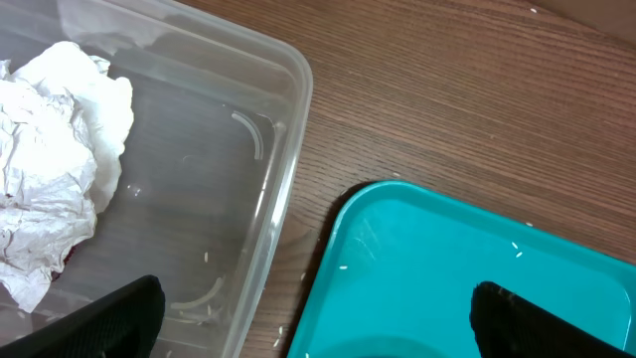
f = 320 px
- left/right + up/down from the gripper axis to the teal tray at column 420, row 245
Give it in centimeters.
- 8.3 centimeters right / 9.0 centimeters down.
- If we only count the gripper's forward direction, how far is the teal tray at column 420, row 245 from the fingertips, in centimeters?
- Around 14.1 centimeters.
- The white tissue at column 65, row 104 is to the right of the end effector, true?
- No.
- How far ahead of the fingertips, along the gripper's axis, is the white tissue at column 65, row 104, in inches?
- Around 4.5 inches.
